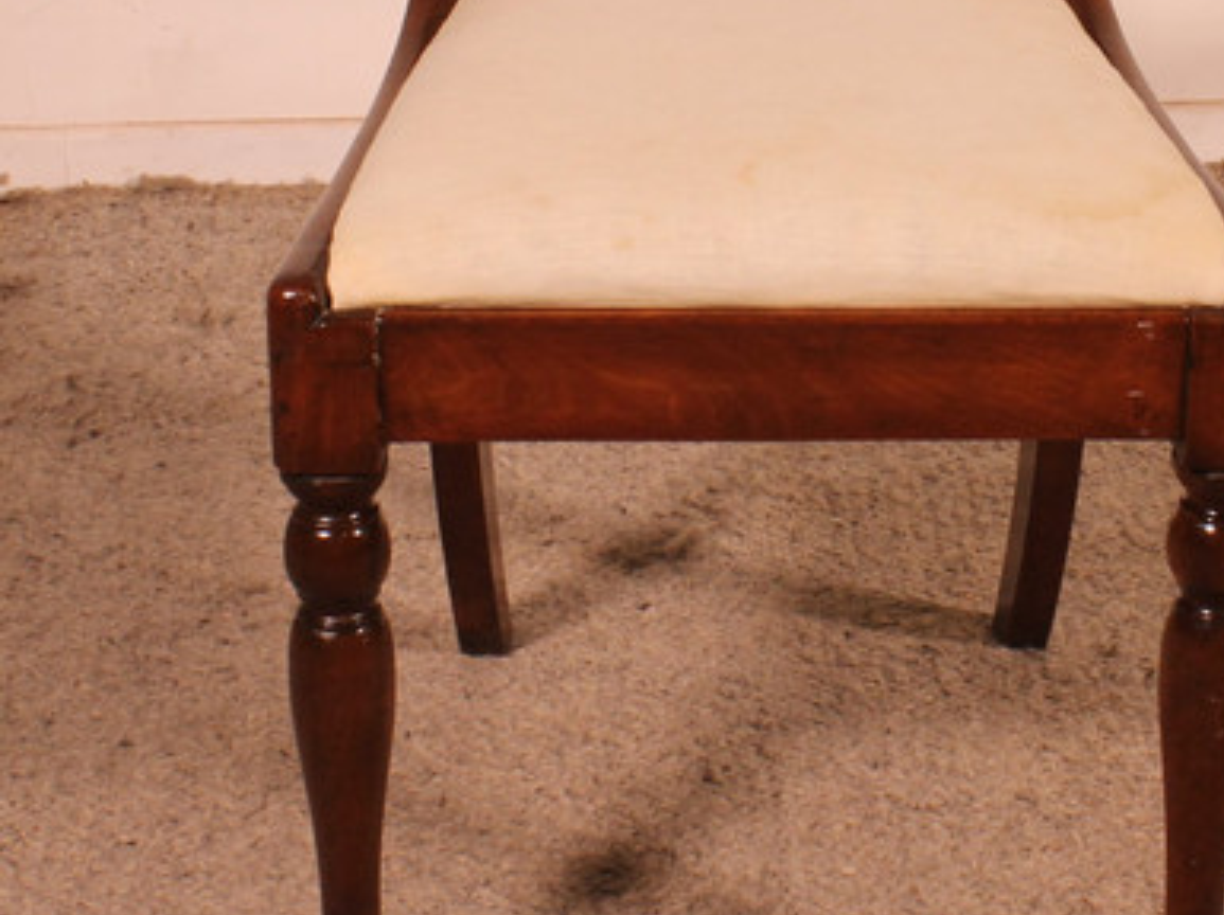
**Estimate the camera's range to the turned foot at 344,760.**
It's roughly 1.80 m from the lens.

